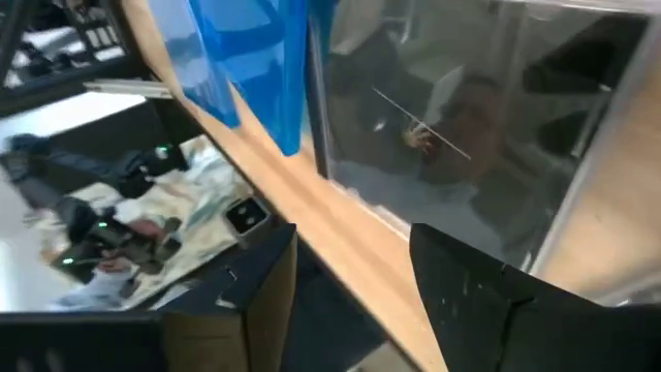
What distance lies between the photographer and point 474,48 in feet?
0.38

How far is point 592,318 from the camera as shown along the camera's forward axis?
4.4 centimetres

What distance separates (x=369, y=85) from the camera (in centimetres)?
16.7

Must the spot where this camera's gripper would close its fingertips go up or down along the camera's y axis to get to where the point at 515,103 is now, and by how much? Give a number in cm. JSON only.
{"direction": "up", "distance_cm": 4.7}

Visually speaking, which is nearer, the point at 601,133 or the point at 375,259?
the point at 601,133

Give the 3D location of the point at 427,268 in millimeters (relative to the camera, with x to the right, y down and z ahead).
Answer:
(27, 23, 94)

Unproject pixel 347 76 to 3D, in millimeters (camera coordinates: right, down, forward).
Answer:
(9, -58, 177)

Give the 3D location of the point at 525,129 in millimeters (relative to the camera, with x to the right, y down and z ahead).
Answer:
(67, -20, 114)

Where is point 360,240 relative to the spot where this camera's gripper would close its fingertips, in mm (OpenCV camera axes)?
(13, 22, 147)

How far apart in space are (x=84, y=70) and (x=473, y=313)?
2.302ft

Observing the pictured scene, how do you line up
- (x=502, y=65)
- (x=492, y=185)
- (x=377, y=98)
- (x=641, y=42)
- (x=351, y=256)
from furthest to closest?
(x=351, y=256)
(x=377, y=98)
(x=492, y=185)
(x=502, y=65)
(x=641, y=42)

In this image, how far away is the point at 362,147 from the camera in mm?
197

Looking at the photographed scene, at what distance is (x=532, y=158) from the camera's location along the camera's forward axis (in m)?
0.12

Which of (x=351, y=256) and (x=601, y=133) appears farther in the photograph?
(x=351, y=256)

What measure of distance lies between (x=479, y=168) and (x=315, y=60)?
109 mm

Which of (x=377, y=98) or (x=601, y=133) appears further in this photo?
(x=377, y=98)

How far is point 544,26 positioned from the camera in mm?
96

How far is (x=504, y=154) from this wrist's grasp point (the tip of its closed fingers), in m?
0.07

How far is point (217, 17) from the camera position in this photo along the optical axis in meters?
0.25

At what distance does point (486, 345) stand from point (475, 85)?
90mm

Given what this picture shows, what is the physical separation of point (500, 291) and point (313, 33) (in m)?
0.16

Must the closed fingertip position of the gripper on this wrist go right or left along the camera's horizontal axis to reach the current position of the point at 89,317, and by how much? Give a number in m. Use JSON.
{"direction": "left", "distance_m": 0.035}

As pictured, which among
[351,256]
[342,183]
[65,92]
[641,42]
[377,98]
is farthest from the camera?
[65,92]

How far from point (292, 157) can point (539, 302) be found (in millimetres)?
237

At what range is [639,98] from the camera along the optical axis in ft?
0.29

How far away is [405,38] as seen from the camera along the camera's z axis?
0.447 ft

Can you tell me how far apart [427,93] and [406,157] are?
38 mm
